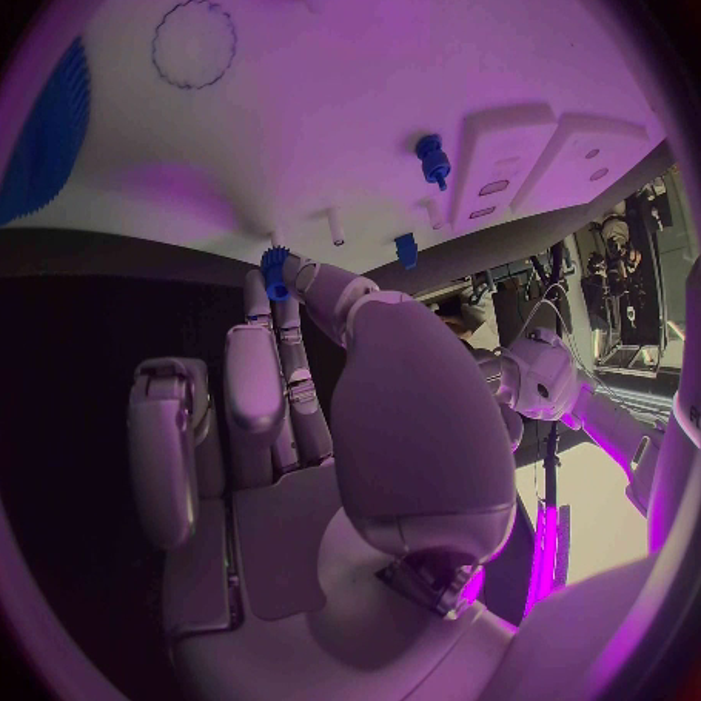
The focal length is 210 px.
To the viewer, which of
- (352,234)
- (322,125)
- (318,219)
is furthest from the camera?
(352,234)

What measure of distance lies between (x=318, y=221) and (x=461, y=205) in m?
0.107

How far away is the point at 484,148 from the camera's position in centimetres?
7.3

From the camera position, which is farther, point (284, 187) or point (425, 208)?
point (425, 208)

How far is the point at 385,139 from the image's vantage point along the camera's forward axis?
7.4 centimetres

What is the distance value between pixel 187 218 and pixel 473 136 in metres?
0.144

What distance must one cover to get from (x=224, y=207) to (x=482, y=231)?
0.914ft

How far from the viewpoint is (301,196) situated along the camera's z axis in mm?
97

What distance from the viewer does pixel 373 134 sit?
2.78 inches

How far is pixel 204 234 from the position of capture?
0.302 ft

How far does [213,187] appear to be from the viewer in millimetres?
67

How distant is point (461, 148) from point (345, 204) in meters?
0.073

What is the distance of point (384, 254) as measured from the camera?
8.67 inches

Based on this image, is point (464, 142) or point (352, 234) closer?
point (464, 142)

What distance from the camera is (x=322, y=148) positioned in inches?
2.82

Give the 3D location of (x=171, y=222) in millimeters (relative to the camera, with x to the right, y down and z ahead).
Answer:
(-88, -51, 71)

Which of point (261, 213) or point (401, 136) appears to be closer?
point (401, 136)

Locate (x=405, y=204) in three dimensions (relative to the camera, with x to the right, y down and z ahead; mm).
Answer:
(41, -84, 131)

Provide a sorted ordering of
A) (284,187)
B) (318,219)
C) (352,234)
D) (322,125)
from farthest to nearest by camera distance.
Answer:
(352,234) → (318,219) → (284,187) → (322,125)

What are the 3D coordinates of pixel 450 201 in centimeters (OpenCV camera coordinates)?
(7.9, -9.2, 13.4)

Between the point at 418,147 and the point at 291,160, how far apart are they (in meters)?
0.061

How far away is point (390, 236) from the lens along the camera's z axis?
17.8 centimetres

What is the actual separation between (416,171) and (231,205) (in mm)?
103
